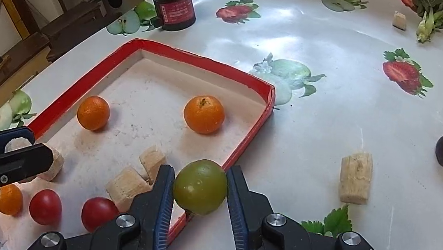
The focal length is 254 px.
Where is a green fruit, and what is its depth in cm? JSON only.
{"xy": [200, 186], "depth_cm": 11.0}
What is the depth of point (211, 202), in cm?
11.0
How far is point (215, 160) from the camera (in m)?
0.211
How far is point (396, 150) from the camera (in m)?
0.177
